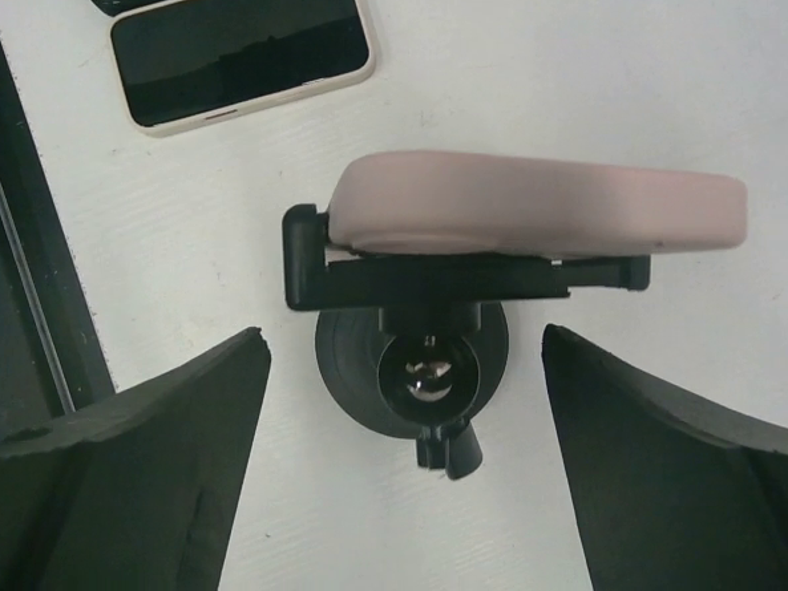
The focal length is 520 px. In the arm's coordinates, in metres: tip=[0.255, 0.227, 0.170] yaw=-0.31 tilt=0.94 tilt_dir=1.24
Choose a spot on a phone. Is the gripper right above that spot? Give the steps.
Phone: pixel (255, 43)
Spot straight below the gripper: (404, 340)
Offset right in the image ≈ -0.084 m
Offset up in the image ≈ 0.165 m
Image right, in the arm's axes = (cos(yaw), sin(yaw)) = (cos(-0.31), sin(-0.31)) = (0.952, -0.305)
Image up, in the arm's axes = (-sin(yaw), cos(yaw)) = (0.305, 0.952)
Move = offset right × image right + offset up × image up = -0.084 × (0.952, -0.305) + 0.165 × (0.305, 0.952) = (-0.030, 0.183) m
Goal = tip + move = (0.255, 0.227) + (-0.030, 0.183) = (0.225, 0.410) m
Length of the move = √((-0.030)² + 0.183²) = 0.185 m
Lined up (within 0.02 m)? 0.185 ≥ 0.02, so no
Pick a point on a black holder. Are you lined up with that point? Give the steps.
Black holder: pixel (362, 332)
Spot straight below the gripper: (404, 340)
Offset right in the image ≈ -0.022 m
Offset up in the image ≈ -0.005 m
Image right, in the arm's axes = (cos(yaw), sin(yaw)) = (cos(-0.31), sin(-0.31)) = (0.952, -0.305)
Image up, in the arm's axes = (-sin(yaw), cos(yaw)) = (0.305, 0.952)
Move = offset right × image right + offset up × image up = -0.022 × (0.952, -0.305) + (-0.005) × (0.305, 0.952) = (-0.022, 0.002) m
Goal = tip + move = (0.255, 0.227) + (-0.022, 0.002) = (0.233, 0.229) m
Length of the move = √((-0.022)² + 0.002²) = 0.022 m
Lined up (within 0.02 m)? 0.022 ≥ 0.02, so no
